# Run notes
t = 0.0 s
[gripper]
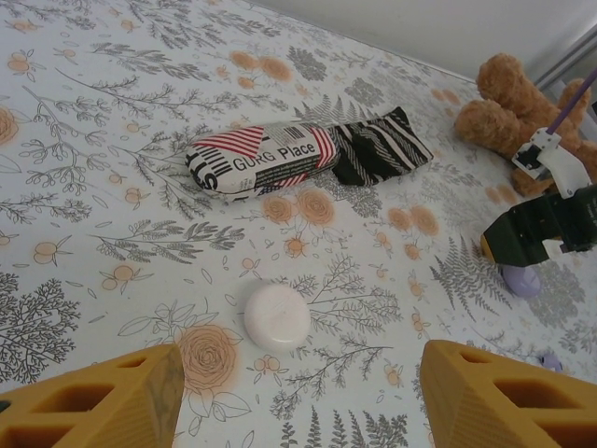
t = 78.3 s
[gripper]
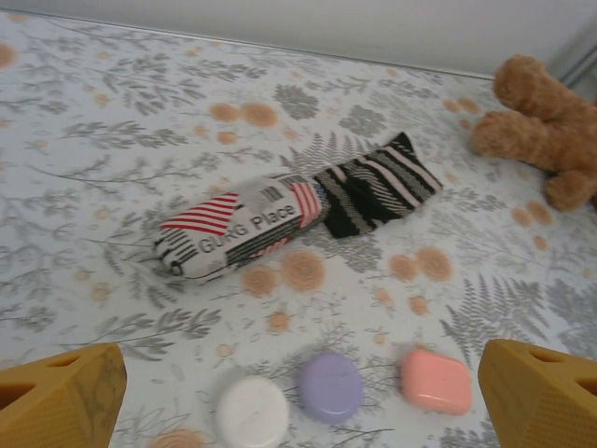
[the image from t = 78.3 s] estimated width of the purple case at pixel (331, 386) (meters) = 0.047
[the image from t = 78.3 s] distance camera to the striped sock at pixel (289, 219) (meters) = 0.313
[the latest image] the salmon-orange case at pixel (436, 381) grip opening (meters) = 0.060
